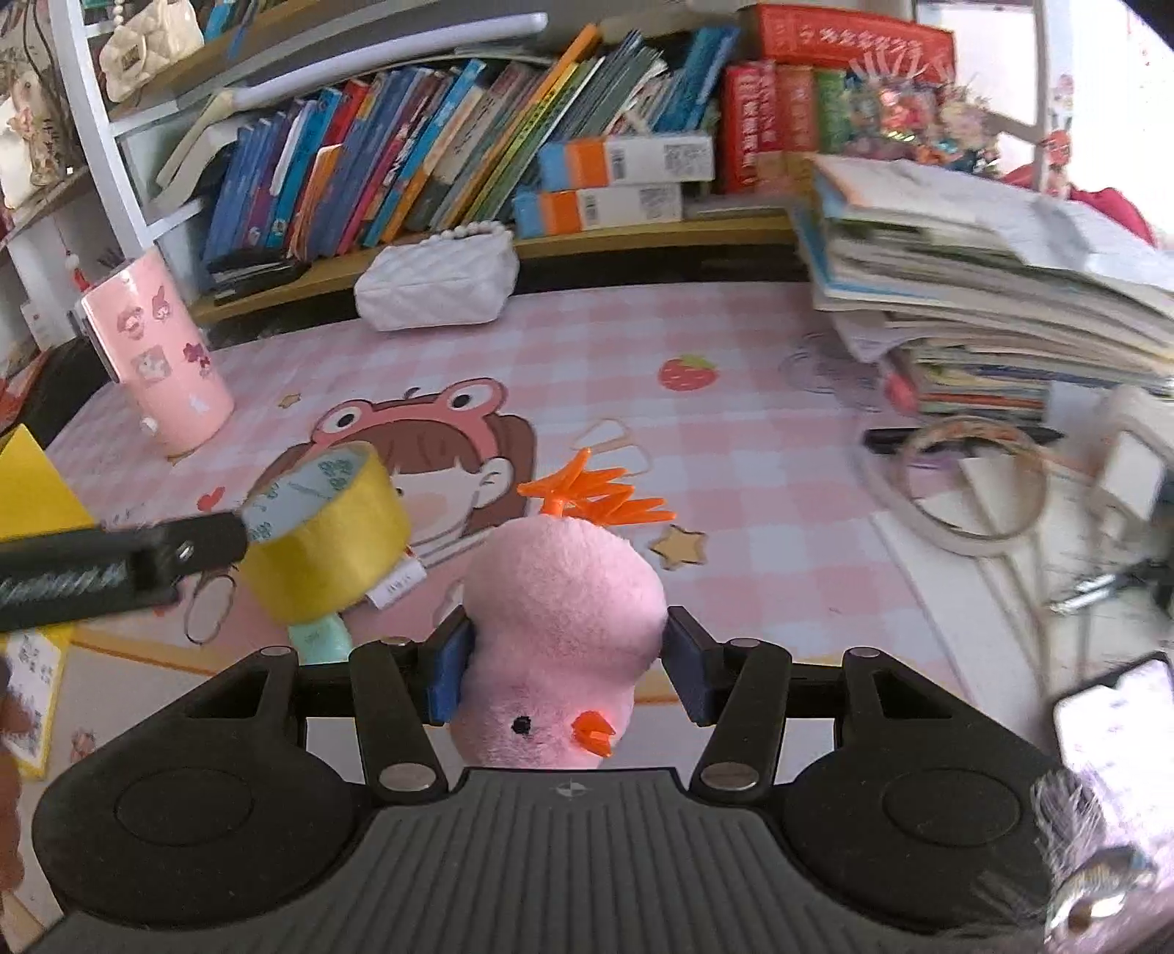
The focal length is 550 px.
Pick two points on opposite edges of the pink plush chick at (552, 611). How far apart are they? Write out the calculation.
Actual size ≈ 4.6 cm
Edges: (464, 604), (665, 622)
Apparent size = sqrt((665 - 464)^2 + (622 - 604)^2) = 202 px
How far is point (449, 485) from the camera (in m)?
0.298
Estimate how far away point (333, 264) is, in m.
0.522
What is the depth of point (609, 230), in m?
0.443
